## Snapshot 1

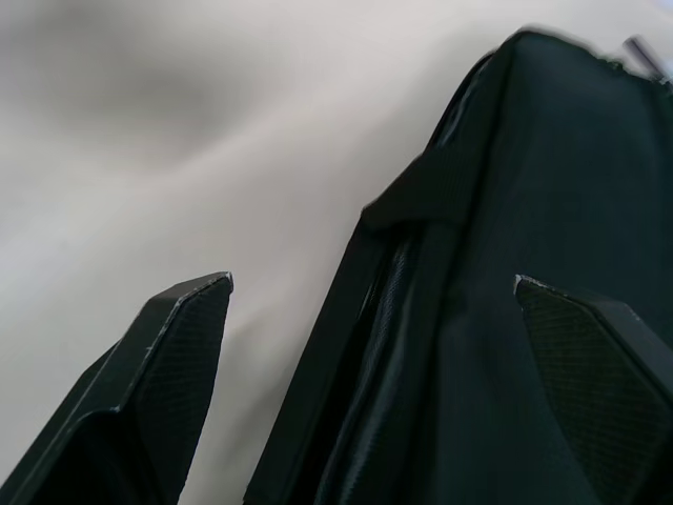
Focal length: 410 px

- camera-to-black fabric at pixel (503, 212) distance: 149 millimetres
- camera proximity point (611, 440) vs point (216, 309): point (611, 440)
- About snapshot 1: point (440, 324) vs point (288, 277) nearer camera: point (440, 324)
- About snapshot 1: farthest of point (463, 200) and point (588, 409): point (463, 200)
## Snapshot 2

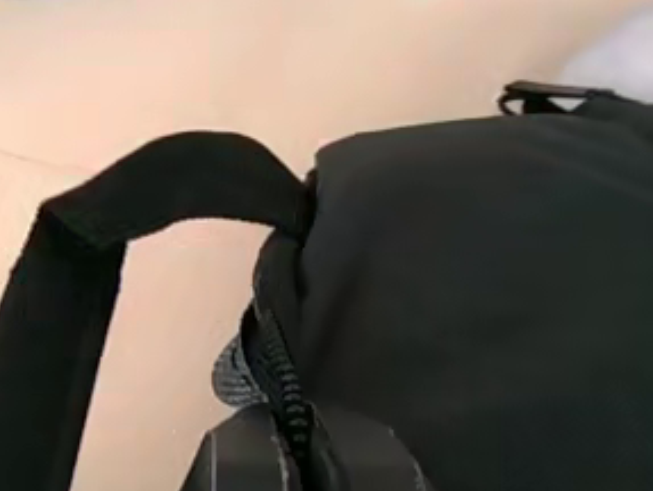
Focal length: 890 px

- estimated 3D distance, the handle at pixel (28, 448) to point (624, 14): 284 millimetres
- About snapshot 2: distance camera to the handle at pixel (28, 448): 103 millimetres
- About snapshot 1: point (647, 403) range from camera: 59 millimetres
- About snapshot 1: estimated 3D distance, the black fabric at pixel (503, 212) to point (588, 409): 89 millimetres
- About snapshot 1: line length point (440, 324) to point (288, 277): 55 millimetres
